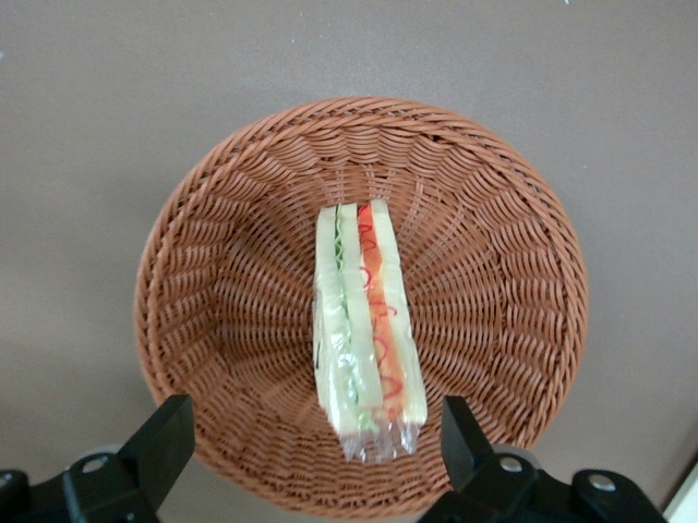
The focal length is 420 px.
[request] How far away from the viewer does the round reddish-brown wicker basket near <219, 284> sit?
[reply] 315 mm.
[request] Could you figure out which of the plastic-wrapped sandwich near <365, 328> and the surface at <616, 333> is farther away?
[reply] That would be the surface at <616, 333>.
[request] depth from camera for the surface at <295, 292>
[reply] 312 mm.
[request] How far would I have to move to get from the round reddish-brown wicker basket near <219, 284> to the surface at <347, 194> in a straight line?
[reply] The distance is about 116 mm.
